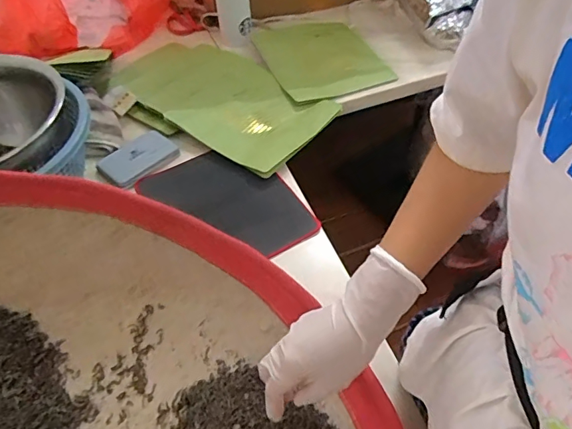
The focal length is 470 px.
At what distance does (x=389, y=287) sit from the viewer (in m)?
0.384

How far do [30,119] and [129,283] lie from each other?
374 millimetres

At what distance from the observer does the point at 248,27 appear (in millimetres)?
989

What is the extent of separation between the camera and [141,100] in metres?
0.853

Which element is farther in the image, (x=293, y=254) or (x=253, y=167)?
(x=253, y=167)

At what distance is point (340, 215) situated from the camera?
1.641 metres

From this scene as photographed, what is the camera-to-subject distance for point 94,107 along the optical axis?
804 mm

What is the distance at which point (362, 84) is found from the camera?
890 mm

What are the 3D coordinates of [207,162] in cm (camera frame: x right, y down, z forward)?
(-13.0, -8.8, 77.9)

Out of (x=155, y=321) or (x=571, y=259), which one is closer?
(x=571, y=259)

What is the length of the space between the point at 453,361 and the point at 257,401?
0.216 metres

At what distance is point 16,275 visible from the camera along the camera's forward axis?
1.943ft

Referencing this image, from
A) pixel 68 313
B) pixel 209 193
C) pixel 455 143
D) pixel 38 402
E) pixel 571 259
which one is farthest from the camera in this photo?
pixel 209 193

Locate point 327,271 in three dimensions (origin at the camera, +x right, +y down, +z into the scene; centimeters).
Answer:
(5.6, 7.7, 62.8)

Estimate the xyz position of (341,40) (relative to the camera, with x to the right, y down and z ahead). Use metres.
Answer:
(0.116, -0.366, 0.962)

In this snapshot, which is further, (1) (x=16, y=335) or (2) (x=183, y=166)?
(2) (x=183, y=166)

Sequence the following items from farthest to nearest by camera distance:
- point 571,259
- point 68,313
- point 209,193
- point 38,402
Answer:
1. point 209,193
2. point 68,313
3. point 38,402
4. point 571,259

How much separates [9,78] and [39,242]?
1.079 feet

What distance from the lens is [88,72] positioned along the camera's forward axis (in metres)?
0.842

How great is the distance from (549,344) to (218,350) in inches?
15.93

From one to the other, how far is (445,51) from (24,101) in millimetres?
804

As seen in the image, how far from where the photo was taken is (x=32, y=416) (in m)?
0.521

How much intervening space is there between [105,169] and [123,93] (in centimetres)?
17.0
